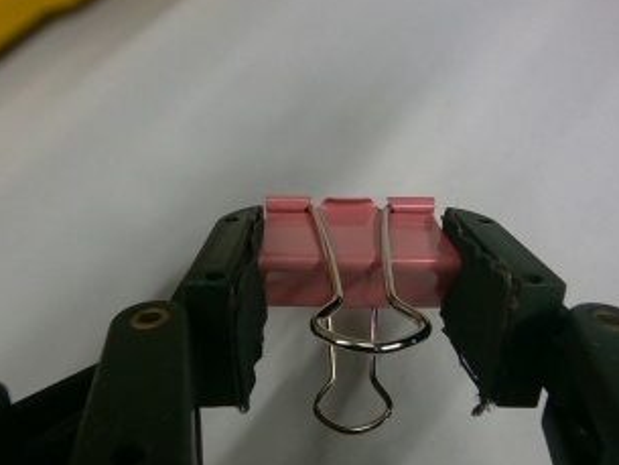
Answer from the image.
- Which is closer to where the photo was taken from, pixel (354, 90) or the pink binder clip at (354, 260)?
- The pink binder clip at (354, 260) is in front.
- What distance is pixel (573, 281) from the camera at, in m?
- About 0.135 m.
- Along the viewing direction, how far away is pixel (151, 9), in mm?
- About 170 mm.
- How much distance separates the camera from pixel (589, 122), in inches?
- 6.0 in.
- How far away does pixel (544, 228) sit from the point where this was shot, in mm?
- 140 mm or so.
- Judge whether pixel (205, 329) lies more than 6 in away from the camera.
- no
